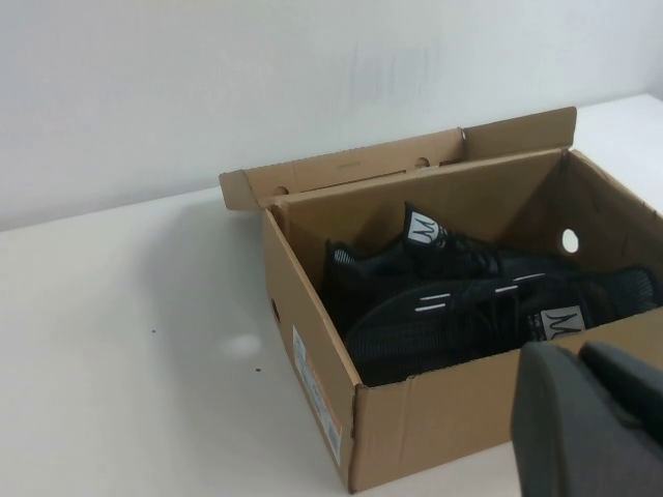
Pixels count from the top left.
Query: How wide is the white logo label near (563,321) from the gripper's point of view? Roughly is fine.
Result: 2 cm
Query: What's the depth to the shoe box near (505,183)?
a: 21 cm
b: 61 cm
c: 36 cm
Result: b
Query: how far between the shoe box near (505,183) and the white logo label near (563,321)
a: 20 cm
b: 31 cm
Result: a
Query: I want to know how far the white logo label near (563,321) is from the camera.
a: 45 cm
b: 25 cm
Result: a
